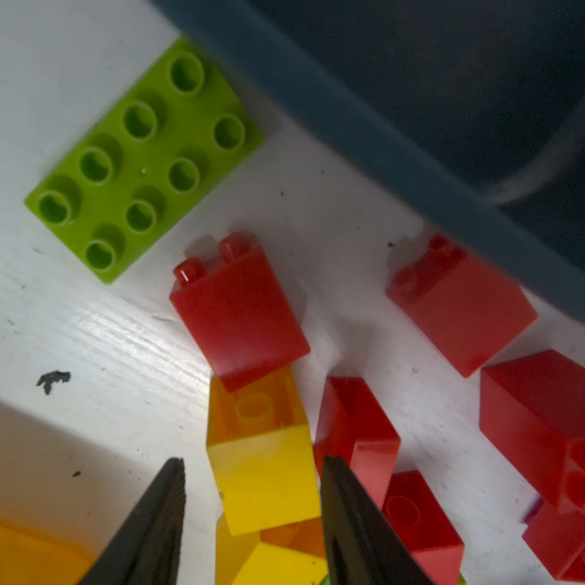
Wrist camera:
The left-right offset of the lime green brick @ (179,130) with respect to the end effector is 21 millimeters left.
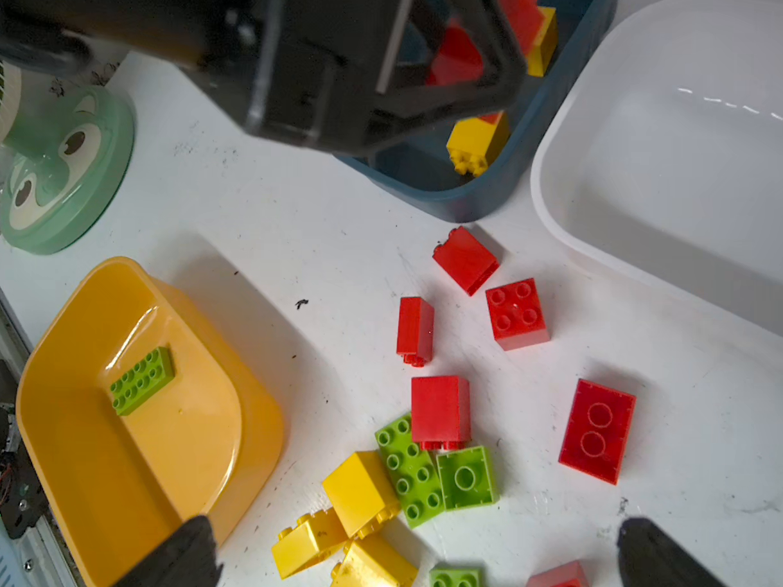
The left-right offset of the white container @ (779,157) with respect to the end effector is 233 millimeters right.
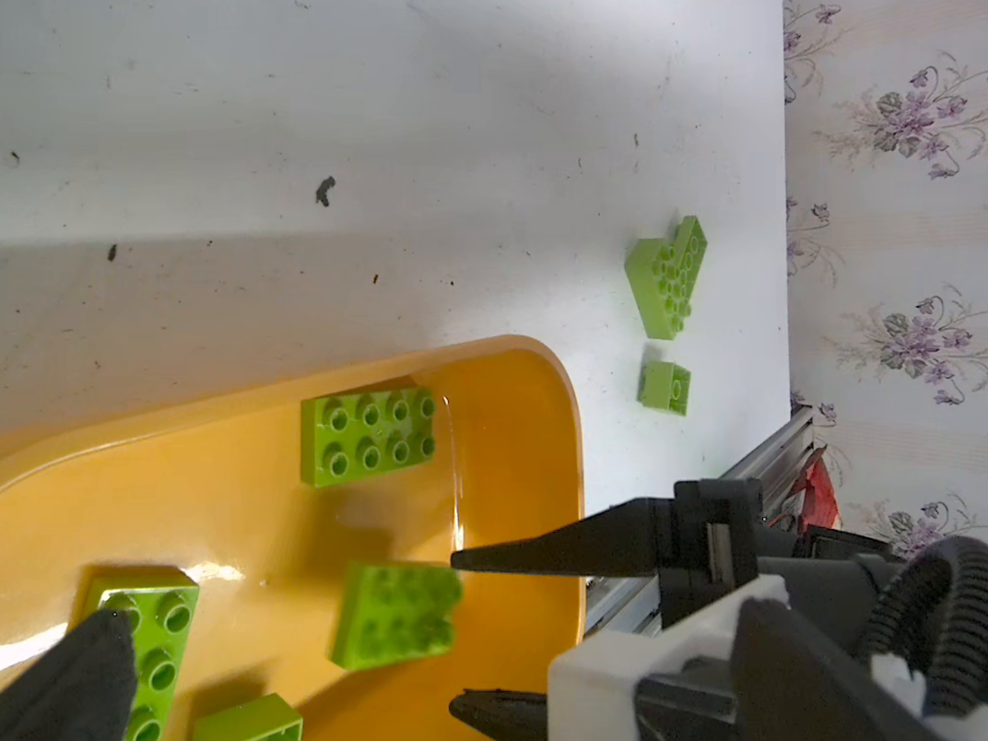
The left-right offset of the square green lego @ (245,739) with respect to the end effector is 65 millimeters left.
